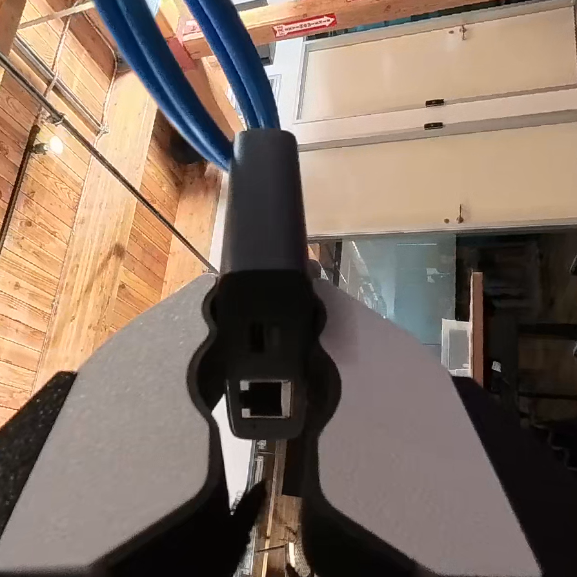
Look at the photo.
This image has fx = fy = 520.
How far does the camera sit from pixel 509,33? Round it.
4.9 metres
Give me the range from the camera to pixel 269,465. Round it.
4.2 metres
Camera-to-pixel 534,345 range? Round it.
4.3 metres
